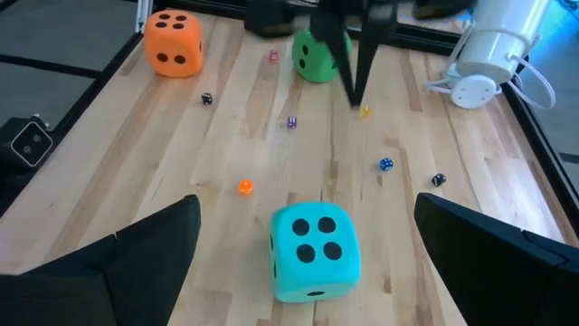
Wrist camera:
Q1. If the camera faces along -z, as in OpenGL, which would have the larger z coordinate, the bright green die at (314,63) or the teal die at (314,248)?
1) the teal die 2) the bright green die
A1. 1) the teal die

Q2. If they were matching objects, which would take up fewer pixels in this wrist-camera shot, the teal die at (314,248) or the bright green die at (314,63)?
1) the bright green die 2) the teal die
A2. 1) the bright green die

